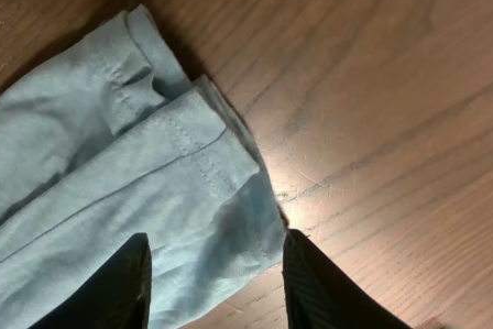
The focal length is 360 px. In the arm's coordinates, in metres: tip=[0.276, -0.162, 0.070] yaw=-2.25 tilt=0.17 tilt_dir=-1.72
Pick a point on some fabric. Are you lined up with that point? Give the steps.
Fabric: pixel (106, 154)
Where the gripper would land: (192, 154)
Offset right in the image ≈ -0.038 m
Offset up in the image ≈ 0.000 m
Image right, in the arm's axes = (cos(yaw), sin(yaw)) = (cos(-2.25), sin(-2.25)) = (-0.628, -0.778)
Image up, in the arm's axes = (-sin(yaw), cos(yaw)) = (0.778, -0.628)
Move = offset right × image right + offset up × image up = -0.038 × (-0.628, -0.778) + 0.000 × (0.778, -0.628) = (0.024, 0.030) m
Target = tip + move = (0.276, -0.162) + (0.024, 0.030) = (0.300, -0.132) m
Length of the move = √(0.024² + 0.030²) = 0.038 m
Lined up (within 0.02 m)? 0.038 ≥ 0.02, so no
